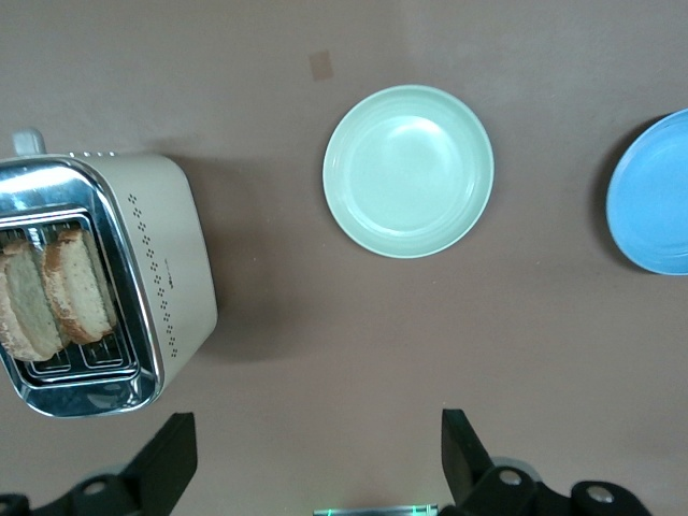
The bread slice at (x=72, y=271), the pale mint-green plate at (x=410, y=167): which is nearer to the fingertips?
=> The bread slice.
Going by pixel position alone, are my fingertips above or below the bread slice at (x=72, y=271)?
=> Below.
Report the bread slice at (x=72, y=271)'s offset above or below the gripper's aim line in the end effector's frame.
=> Up by 3.9 cm.
